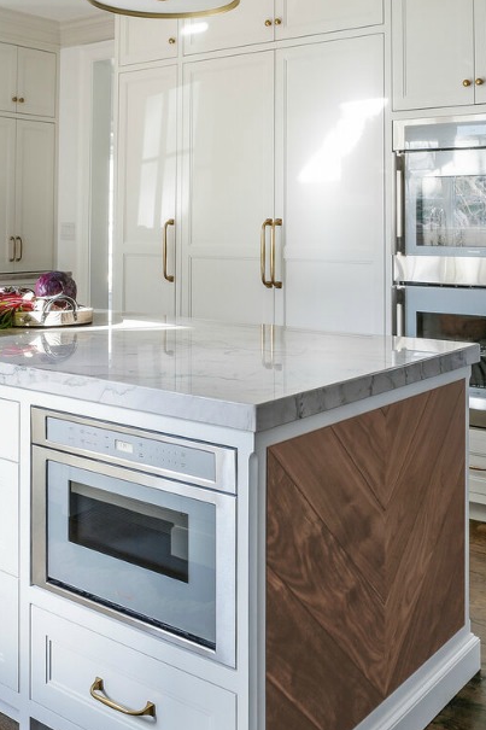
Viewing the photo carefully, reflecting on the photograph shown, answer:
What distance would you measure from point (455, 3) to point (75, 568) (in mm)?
2780

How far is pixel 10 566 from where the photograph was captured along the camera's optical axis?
1.86 meters

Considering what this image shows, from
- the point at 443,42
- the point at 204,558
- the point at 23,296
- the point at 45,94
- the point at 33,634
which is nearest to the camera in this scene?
the point at 204,558

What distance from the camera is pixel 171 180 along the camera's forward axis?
4390 millimetres

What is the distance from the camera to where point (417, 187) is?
3.51 m

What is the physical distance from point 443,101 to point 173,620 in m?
2.61

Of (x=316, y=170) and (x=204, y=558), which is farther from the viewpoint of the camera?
(x=316, y=170)

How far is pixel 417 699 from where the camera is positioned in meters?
1.95

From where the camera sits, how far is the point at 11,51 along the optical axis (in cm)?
548

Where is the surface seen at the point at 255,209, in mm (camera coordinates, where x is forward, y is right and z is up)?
(4066, 60, 776)

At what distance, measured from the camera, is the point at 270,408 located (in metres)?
1.36

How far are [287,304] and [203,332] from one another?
5.42ft

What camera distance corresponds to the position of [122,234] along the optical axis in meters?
4.68

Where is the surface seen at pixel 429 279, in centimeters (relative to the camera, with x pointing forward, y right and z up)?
(351, 80, 37)

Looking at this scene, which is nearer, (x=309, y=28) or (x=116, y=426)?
(x=116, y=426)

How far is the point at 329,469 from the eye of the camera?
158 centimetres

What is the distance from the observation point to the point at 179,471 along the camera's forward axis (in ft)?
4.91

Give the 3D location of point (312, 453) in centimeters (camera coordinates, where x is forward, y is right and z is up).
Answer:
(153, 13, -16)

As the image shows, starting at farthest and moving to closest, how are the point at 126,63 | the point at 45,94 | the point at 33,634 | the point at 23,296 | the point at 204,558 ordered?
the point at 45,94 → the point at 126,63 → the point at 23,296 → the point at 33,634 → the point at 204,558

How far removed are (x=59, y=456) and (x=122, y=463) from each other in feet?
0.64

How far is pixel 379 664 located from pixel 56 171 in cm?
483

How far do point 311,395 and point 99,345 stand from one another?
2.55ft
